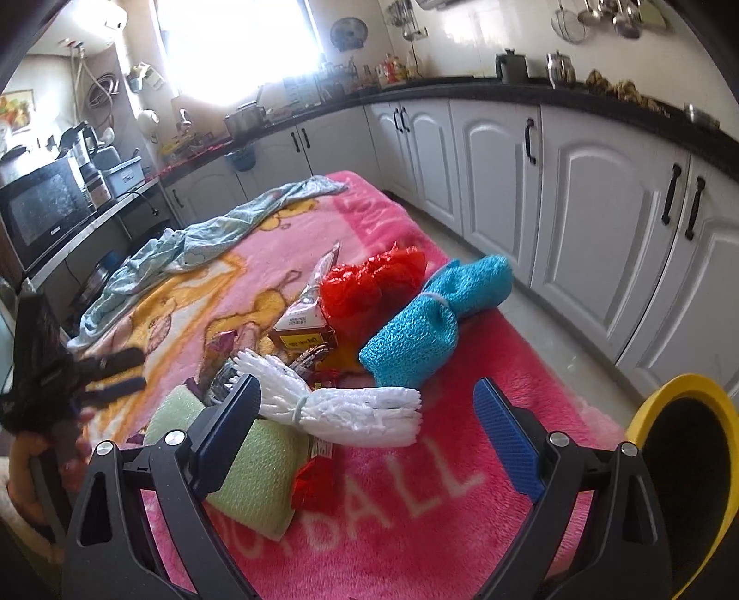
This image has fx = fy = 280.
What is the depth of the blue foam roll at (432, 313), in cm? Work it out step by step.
True size: about 4.5 cm
Opposite edges: (415, 297), (458, 339)
Size in pixels = sqrt((458 - 415)^2 + (339 - 297)^2) = 60 px
Depth = focal length * true size / size in pixels = 280 * 4.5 / 60 = 21.0 cm
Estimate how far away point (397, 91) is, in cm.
99.8
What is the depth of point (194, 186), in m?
1.312
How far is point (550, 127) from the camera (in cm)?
46.9
